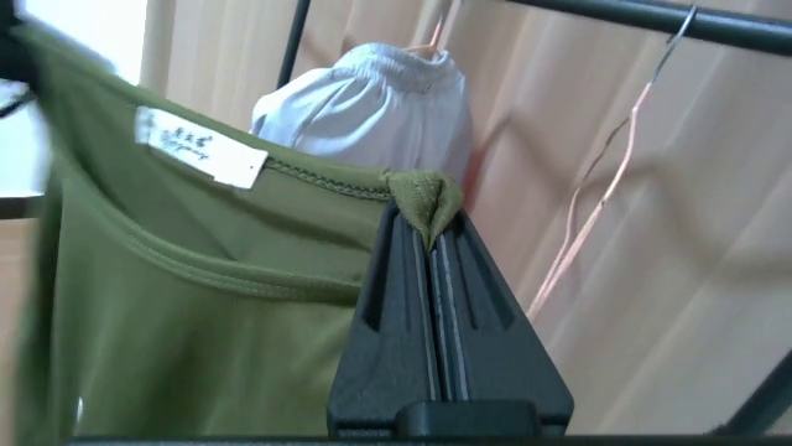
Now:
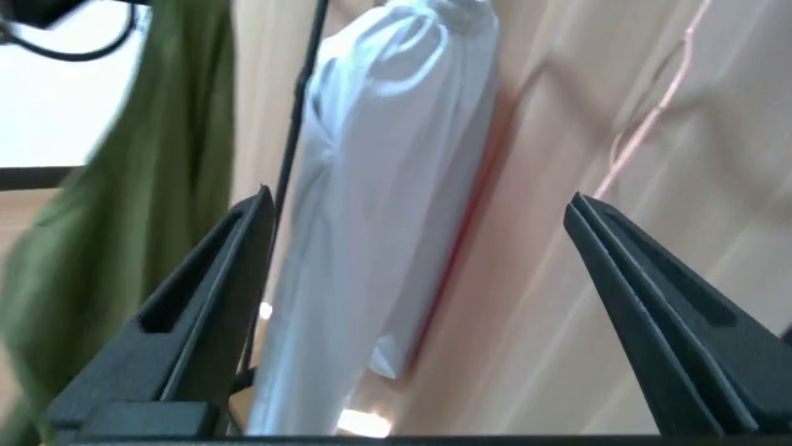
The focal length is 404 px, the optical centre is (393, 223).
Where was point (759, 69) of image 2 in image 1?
[705, 139]
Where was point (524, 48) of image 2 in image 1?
[488, 104]
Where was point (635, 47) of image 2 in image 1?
[592, 110]
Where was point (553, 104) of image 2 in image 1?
[516, 159]
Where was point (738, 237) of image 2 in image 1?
[692, 299]
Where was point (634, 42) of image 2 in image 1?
[591, 105]
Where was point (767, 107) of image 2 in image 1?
[714, 174]
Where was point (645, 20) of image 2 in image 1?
[601, 85]
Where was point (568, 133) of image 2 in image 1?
[531, 188]
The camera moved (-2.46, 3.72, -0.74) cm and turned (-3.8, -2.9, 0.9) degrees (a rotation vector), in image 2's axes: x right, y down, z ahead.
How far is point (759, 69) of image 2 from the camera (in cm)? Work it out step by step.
Match in image 1: (705, 139)
Lens distortion: small
With the camera's turn undone = (705, 139) rotated by (3.8, 2.9, -0.9) degrees = (743, 101)
Disparity in y = 101 - 69 = 32 px
Pixels from centre = 101 - 223 = -122 px
Depth = (focal length · move down - pixels from centre · move ahead) / disparity = (404 · 3.72 - (-122) · (-0.74)) / 32 = (1502.88 - 90.28) / 32 = 1412.6 / 32 = 44.1 cm
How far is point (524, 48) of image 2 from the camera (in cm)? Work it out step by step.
Match in image 1: (488, 104)
Lens distortion: small
With the camera's turn undone = (488, 104) rotated by (3.8, 2.9, -0.9) degrees = (510, 71)
Disparity in y = 71 - 48 = 23 px
Pixels from centre = 71 - 223 = -152 px
Depth = (focal length · move down - pixels from centre · move ahead) / disparity = (404 · 3.72 - (-152) · (-0.74)) / 23 = (1502.88 - 112.48) / 23 = 1390.4 / 23 = 60.5 cm
